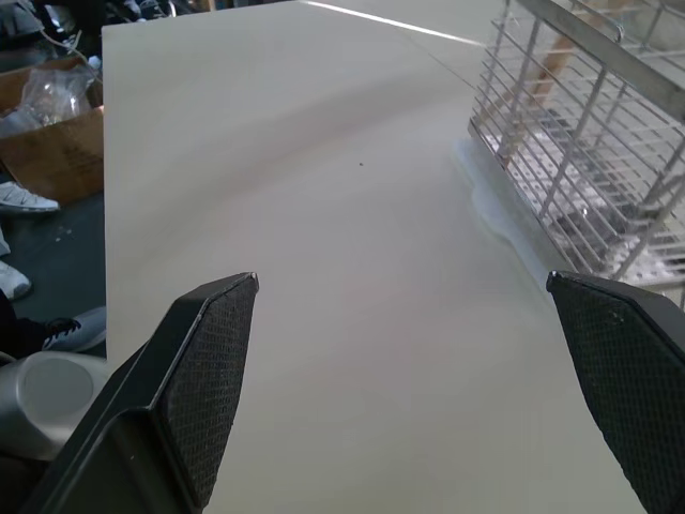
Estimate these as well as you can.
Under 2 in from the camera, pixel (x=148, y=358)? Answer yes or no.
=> no
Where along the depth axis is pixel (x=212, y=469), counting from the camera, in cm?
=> approx. 7.1 cm
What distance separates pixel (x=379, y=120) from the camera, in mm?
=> approx. 428 mm
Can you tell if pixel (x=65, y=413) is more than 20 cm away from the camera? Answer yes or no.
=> yes
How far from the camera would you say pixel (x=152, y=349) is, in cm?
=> approx. 6.6 cm
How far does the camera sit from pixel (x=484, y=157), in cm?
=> approx. 37.5 cm
